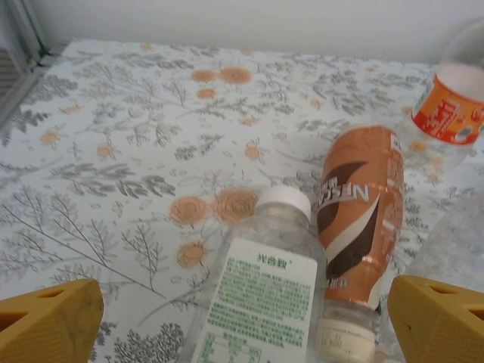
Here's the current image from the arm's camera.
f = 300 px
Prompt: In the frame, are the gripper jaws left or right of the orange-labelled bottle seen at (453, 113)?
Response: left

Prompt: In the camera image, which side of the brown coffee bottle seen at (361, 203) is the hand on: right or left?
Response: left

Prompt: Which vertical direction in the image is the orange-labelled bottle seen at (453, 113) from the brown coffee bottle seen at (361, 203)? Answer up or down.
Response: up

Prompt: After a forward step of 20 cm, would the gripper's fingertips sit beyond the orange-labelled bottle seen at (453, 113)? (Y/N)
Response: Y

